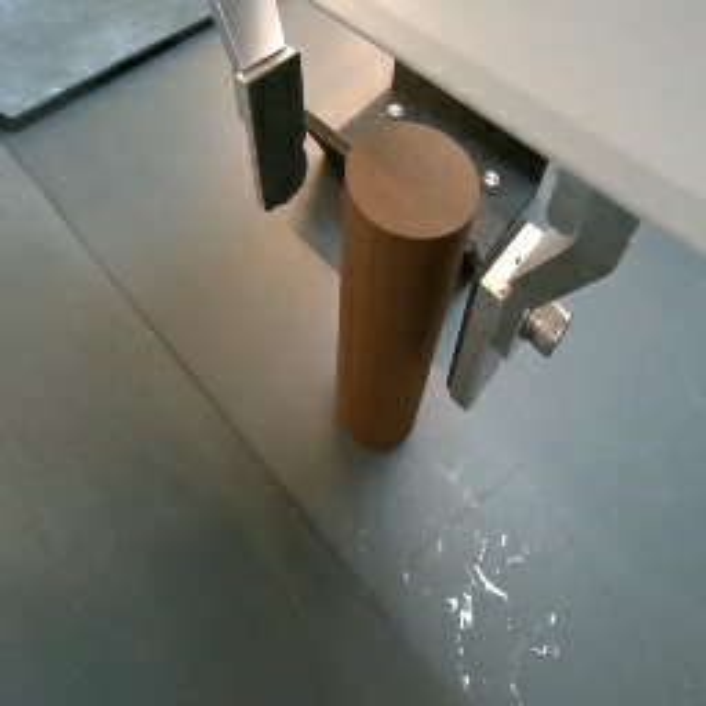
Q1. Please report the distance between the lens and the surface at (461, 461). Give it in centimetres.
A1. Somewhere near 19.7 cm.

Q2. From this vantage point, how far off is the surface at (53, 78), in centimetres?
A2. Roughly 29.1 cm from the viewpoint.

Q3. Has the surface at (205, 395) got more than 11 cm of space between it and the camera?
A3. Yep.

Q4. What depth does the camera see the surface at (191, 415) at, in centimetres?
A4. Roughly 18.2 cm from the viewpoint.

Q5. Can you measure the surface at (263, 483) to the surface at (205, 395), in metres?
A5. approx 0.053 m

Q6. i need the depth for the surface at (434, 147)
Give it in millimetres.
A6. It's roughly 134 mm from the lens.

